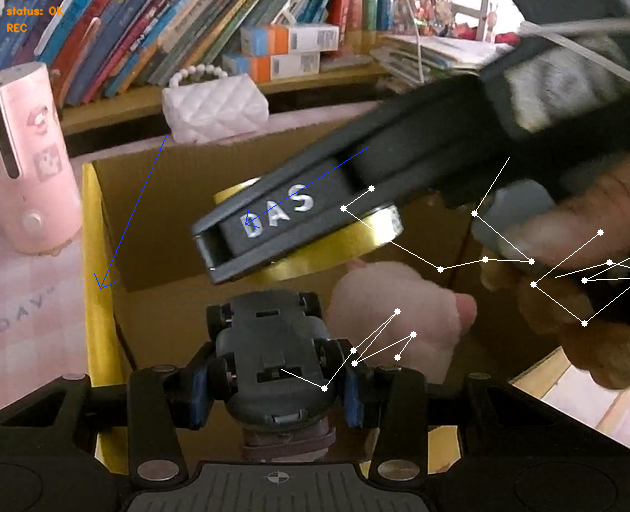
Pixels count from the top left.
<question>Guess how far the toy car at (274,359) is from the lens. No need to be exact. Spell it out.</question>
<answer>Twelve centimetres</answer>
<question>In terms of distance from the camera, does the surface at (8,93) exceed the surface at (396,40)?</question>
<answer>Nope</answer>
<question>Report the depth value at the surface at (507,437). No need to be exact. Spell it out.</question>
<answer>Seven centimetres</answer>
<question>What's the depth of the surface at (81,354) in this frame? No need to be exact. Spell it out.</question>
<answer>Twenty-five centimetres</answer>
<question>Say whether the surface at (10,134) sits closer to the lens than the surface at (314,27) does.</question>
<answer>Yep</answer>
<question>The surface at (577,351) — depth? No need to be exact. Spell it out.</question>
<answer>Ten centimetres</answer>
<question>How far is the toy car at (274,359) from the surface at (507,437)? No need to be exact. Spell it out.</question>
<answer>Seven centimetres</answer>
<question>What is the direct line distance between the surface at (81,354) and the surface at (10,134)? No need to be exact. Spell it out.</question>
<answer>Eighteen centimetres</answer>
